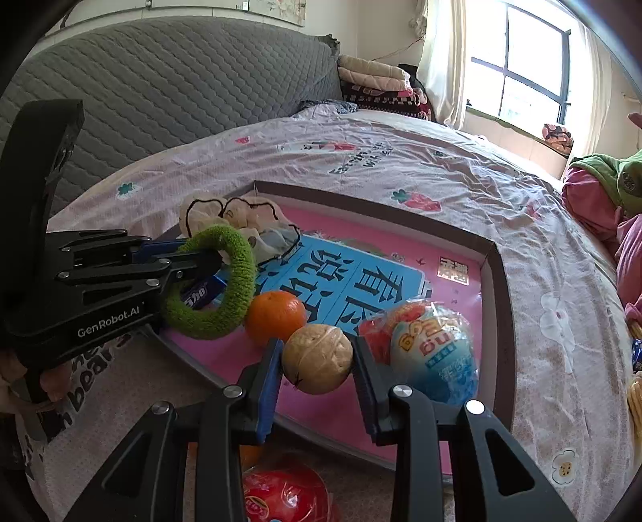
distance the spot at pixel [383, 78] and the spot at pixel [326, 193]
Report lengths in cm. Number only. 166.7
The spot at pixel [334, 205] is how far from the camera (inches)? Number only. 10.7
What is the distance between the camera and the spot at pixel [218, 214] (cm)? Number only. 19.9
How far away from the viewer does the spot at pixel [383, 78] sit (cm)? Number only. 122.9
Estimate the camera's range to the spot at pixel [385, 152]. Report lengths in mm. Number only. 475
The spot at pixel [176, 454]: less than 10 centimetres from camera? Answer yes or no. yes
